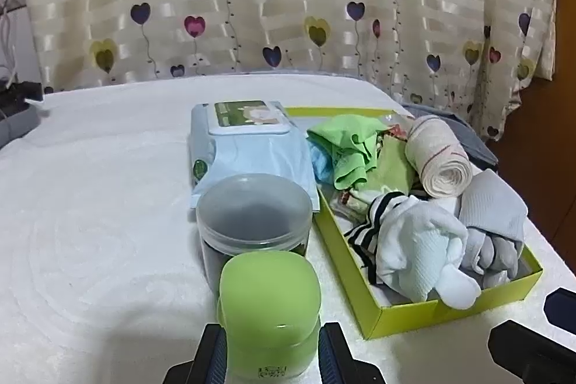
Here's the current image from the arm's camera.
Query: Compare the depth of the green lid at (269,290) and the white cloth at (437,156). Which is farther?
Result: The white cloth.
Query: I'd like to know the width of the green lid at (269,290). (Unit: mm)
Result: Roughly 46 millimeters.
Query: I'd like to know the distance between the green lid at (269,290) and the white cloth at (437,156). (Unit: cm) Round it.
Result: Roughly 18 centimeters.
